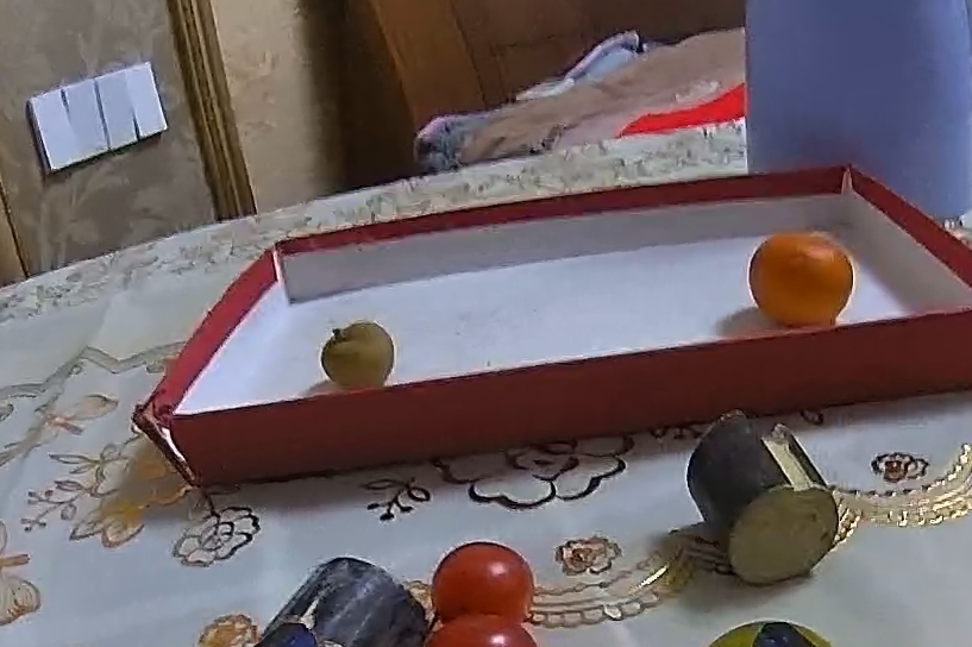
**I'm about to grab the dark cut cylinder near <766, 500>. How wide is it? Measure in millimetres. Leave out the unit.**
33

**Who's closer to the camera, the red cardboard tray or the dark cut cylinder near <766, 500>?**
dark cut cylinder

**The dark cut cylinder near <766, 500> — how long is it? Measure in millimetres. Leave out the unit.**
49

**What distance is the mandarin near <798, 275> from the camera at? Measure in millimetres. Leave out the unit.**
348

